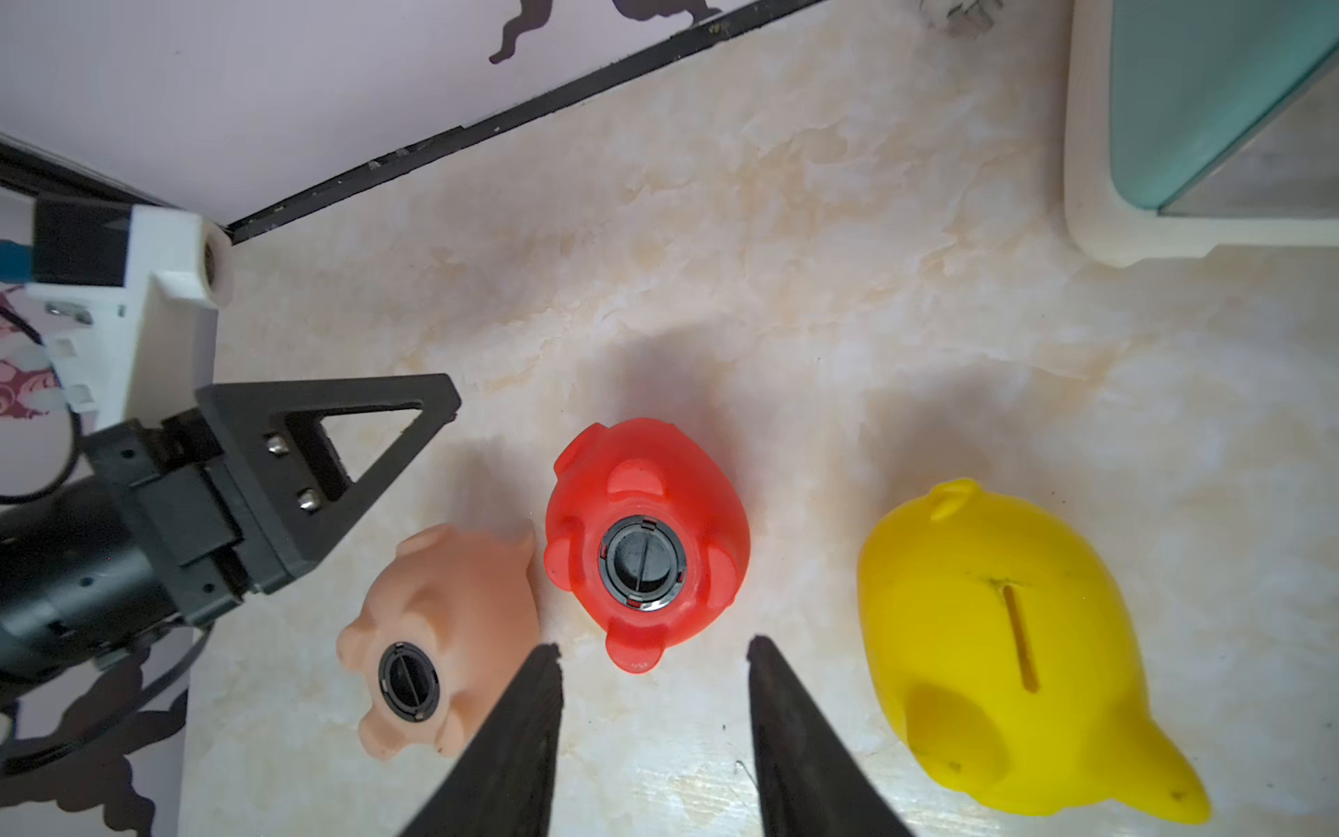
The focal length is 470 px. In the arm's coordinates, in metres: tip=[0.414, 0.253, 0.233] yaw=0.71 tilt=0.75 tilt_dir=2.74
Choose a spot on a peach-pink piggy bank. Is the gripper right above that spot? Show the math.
Peach-pink piggy bank: pixel (439, 640)
Going straight down, the gripper lands at: (788, 558)
Gap right in the picture ≈ -0.175 m
Gap up in the picture ≈ -0.039 m
Picture right, in the arm's axes = (cos(yaw), sin(yaw)) = (cos(0.71), sin(0.71)) = (0.758, 0.652)
Picture up, in the arm's axes = (-sin(yaw), cos(yaw)) = (-0.652, 0.758)
Move = gap right * picture right + gap up * picture up = -0.175 * (0.758, 0.652) + (-0.039) * (-0.652, 0.758) = (-0.107, -0.144) m
Goal = tip + move = (0.414, 0.253) + (-0.107, -0.144) = (0.307, 0.109) m
Length of the move = sqrt((-0.107)^2 + (-0.144)^2) = 0.179 m
Lined up (within 0.02 m)? 0.179 >= 0.02, so no
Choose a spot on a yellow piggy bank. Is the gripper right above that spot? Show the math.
Yellow piggy bank: pixel (1001, 649)
Going straight down, the gripper lands at: (788, 558)
Gap right in the picture ≈ 0.086 m
Gap up in the picture ≈ -0.017 m
Picture right, in the arm's axes = (cos(yaw), sin(yaw)) = (cos(0.71), sin(0.71)) = (0.758, 0.652)
Picture up, in the arm's axes = (-sin(yaw), cos(yaw)) = (-0.652, 0.758)
Move = gap right * picture right + gap up * picture up = 0.086 * (0.758, 0.652) + (-0.017) * (-0.652, 0.758) = (0.076, 0.043) m
Goal = tip + move = (0.414, 0.253) + (0.076, 0.043) = (0.490, 0.296) m
Length of the move = sqrt(0.076^2 + 0.043^2) = 0.087 m
Lined up (within 0.02 m)? 0.087 >= 0.02, so no
